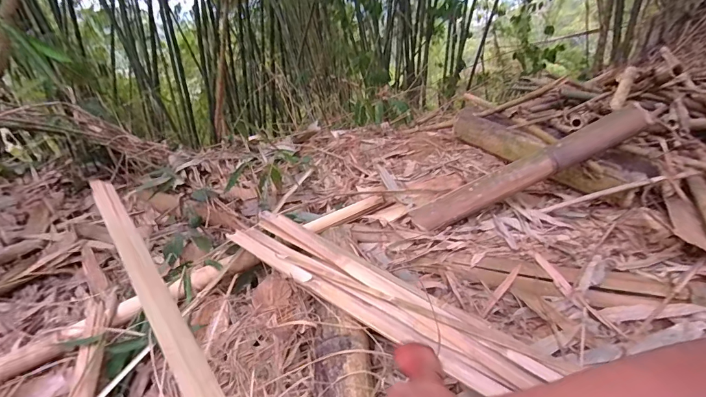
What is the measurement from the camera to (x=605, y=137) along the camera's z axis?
42.58 inches

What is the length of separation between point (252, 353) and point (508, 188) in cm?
81.0

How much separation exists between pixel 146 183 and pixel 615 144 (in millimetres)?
1586

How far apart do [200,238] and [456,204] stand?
763 mm

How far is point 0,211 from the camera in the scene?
1222mm

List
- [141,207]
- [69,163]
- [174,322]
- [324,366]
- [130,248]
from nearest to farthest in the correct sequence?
[174,322] < [130,248] < [324,366] < [141,207] < [69,163]

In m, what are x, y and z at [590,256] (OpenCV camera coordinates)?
(0.598, 0.146, 0.957)

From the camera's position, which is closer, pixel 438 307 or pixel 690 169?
pixel 438 307

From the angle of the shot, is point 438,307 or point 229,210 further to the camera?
point 229,210

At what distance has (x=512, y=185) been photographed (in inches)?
43.18

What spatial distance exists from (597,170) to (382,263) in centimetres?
68.2

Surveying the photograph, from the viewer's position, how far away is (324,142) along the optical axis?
77.05 inches

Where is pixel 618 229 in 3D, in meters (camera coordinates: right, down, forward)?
(0.711, 0.084, 1.018)

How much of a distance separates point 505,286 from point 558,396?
0.67 metres

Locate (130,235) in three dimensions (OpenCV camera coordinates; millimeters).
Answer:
(-247, 41, 422)

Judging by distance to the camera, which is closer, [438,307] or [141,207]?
[438,307]

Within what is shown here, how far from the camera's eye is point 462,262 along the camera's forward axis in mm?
988

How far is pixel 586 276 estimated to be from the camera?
884 millimetres

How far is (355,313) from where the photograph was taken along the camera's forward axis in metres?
0.80

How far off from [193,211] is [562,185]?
1.21m

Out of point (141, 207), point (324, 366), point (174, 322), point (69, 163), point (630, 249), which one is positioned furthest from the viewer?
point (69, 163)

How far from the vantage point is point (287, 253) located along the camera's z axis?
91.9cm

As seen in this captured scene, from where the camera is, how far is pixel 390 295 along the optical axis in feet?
2.68
